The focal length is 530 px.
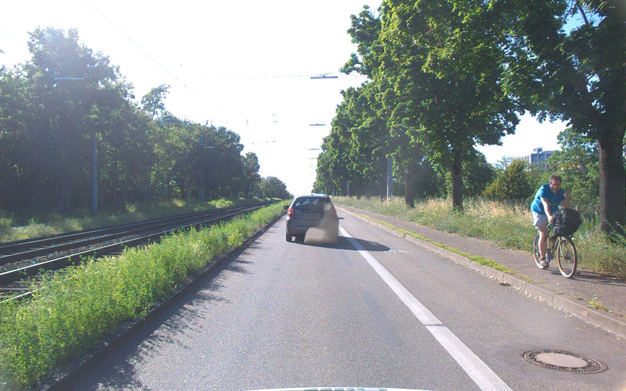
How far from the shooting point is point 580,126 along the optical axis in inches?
468

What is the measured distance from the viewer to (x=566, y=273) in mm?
9318

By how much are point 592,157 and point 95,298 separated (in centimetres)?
7395

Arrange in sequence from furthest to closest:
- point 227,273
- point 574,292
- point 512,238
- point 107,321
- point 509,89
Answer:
point 512,238 → point 509,89 → point 227,273 → point 574,292 → point 107,321

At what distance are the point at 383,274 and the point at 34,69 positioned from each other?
3849 cm

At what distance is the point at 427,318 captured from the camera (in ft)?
21.6

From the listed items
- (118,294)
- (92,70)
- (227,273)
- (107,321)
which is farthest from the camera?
(92,70)

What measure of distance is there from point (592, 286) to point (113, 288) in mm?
6991

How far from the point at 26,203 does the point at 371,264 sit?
4316cm

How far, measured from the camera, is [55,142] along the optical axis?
38.1m

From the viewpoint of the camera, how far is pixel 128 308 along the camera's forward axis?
5.83 m

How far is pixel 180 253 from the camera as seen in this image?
8438mm

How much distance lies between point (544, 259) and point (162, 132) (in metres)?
53.5

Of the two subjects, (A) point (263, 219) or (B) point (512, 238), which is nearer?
(B) point (512, 238)

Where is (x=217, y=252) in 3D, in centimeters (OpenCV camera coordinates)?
(-220, 125, 1152)

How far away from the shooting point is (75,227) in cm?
2218

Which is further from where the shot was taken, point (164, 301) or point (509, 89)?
point (509, 89)

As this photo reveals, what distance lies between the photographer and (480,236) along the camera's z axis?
16.6m

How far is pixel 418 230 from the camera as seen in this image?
21012 mm

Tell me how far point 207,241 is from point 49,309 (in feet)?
20.4

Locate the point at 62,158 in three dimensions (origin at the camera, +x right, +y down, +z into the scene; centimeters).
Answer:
(-1849, -233, 3809)

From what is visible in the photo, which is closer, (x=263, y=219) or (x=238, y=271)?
(x=238, y=271)

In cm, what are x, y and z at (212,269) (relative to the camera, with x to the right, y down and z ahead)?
(-199, 138, 989)
